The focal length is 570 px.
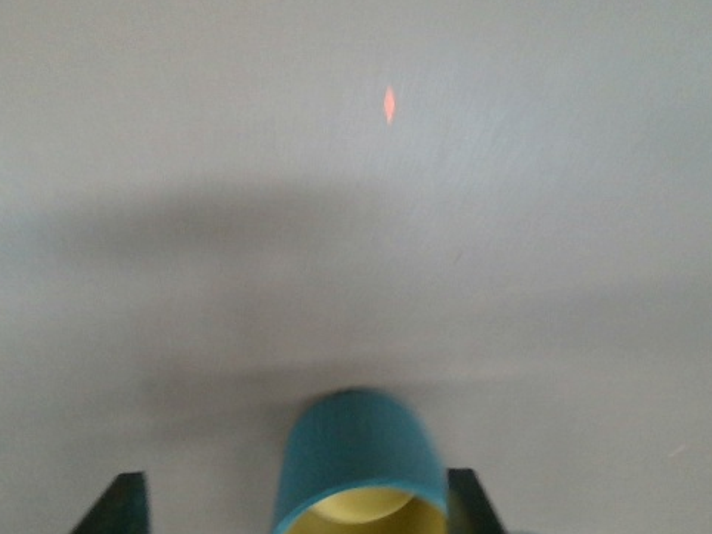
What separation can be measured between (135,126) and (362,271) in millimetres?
121

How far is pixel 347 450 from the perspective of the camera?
0.730 feet

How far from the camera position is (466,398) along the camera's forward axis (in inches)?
10.95

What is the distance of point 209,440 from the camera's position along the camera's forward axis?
27.5 centimetres

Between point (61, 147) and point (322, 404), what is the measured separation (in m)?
0.167

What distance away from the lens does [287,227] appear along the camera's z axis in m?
0.261

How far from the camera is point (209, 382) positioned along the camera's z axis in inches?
10.65

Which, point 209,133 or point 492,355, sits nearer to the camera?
point 209,133

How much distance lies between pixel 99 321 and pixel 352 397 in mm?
124

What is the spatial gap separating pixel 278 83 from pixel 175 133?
51 millimetres

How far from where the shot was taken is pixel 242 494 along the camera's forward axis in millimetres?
280

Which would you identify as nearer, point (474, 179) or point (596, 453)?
point (474, 179)

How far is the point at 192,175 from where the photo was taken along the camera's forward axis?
0.256 metres

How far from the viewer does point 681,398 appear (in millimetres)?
284

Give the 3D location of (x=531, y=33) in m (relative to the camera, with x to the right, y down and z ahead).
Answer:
(0.076, -0.102, 0.254)

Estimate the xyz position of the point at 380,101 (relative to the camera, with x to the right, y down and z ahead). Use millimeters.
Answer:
(11, -73, 255)

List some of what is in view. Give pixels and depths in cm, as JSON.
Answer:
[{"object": "cup", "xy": [353, 505], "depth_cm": 28.4}]
